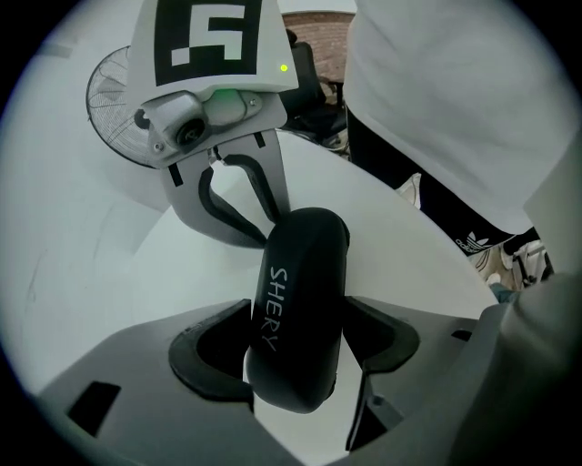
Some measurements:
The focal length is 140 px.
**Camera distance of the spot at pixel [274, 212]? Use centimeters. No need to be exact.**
About 13 cm.

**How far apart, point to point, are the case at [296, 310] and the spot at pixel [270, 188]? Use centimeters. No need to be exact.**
The distance is about 10 cm.

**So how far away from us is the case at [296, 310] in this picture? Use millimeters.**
The camera is 90 mm from the case at [296, 310].

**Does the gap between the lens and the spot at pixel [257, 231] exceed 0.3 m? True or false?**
False

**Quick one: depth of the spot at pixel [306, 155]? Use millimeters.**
Approximately 204 mm.

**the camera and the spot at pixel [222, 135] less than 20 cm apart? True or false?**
True

